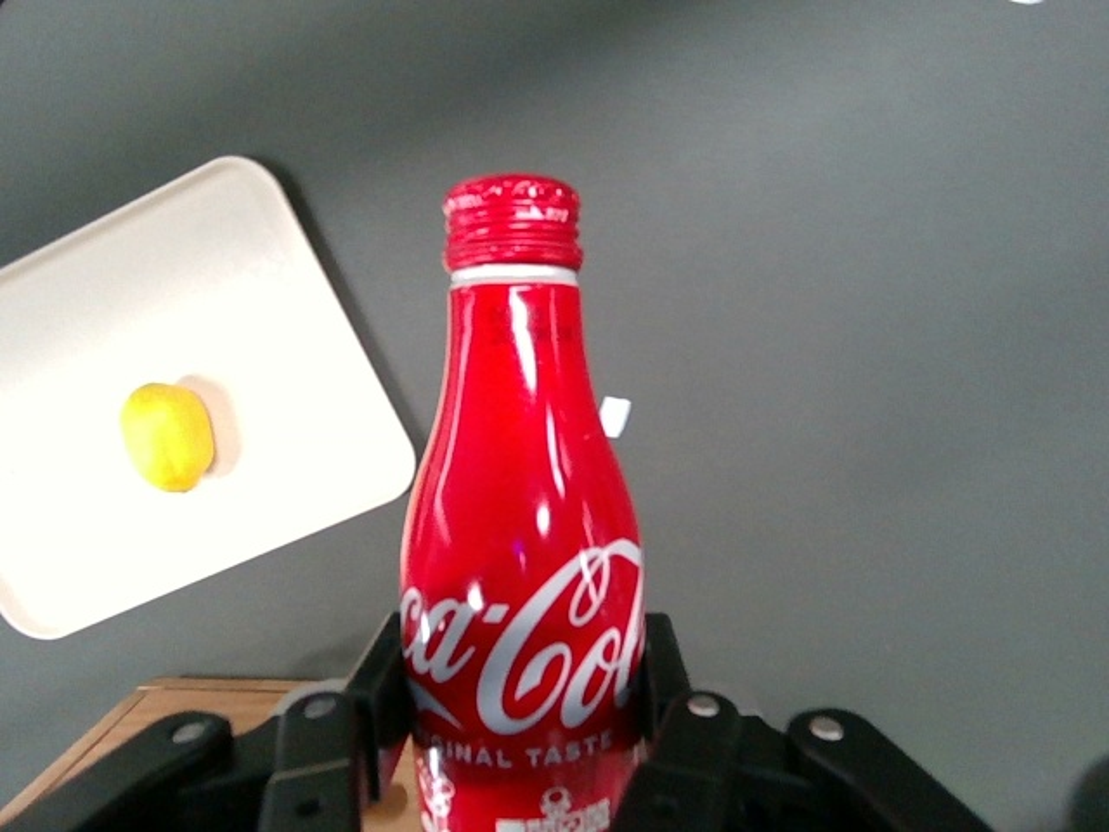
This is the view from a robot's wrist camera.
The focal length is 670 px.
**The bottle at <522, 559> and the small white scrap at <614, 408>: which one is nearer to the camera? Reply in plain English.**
For the bottle at <522, 559> versus the small white scrap at <614, 408>, closer to the camera is the bottle.

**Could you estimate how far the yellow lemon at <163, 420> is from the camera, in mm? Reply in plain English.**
Along the camera's viewing axis, the yellow lemon at <163, 420> is 461 mm out.

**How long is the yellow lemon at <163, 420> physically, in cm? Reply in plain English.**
Measured end to end, the yellow lemon at <163, 420> is approximately 7.9 cm.

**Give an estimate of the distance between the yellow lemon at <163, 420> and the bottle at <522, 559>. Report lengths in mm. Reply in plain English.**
The distance separating the yellow lemon at <163, 420> and the bottle at <522, 559> is roughly 441 mm.

